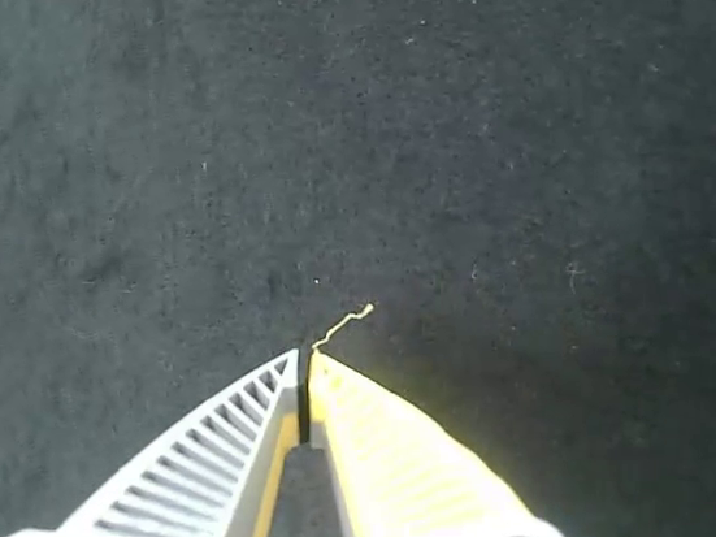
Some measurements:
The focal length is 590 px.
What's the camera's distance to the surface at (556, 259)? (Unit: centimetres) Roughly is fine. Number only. 16
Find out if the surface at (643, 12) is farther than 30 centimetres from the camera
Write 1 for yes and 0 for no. 0
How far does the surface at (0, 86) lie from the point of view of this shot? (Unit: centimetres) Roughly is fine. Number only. 21
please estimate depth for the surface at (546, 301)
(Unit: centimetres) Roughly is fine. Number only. 16
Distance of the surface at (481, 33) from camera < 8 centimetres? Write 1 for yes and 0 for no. 0
